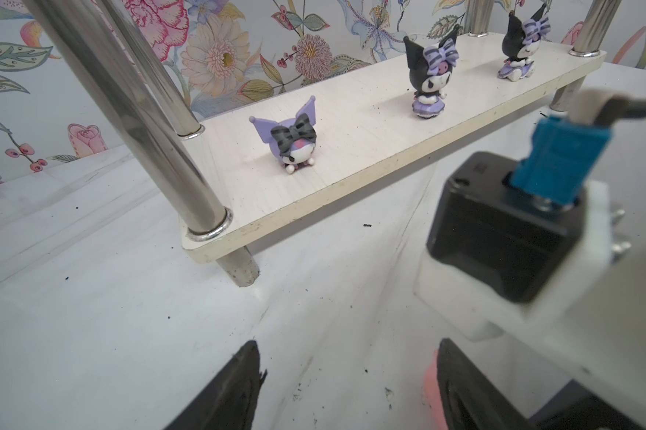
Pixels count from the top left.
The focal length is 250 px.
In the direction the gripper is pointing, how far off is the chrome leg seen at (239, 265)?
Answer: Still 9.9 cm.
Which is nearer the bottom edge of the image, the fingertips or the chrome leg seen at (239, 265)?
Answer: The fingertips are nearer the bottom of the image than the chrome leg seen at (239, 265).
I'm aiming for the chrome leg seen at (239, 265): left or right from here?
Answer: Going by the photo, left.
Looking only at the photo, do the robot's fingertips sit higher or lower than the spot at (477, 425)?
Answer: In the photo, the robot's fingertips appear higher than the spot at (477, 425).
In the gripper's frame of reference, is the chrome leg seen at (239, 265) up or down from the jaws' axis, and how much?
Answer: It's 3.5 cm down in the gripper's frame.
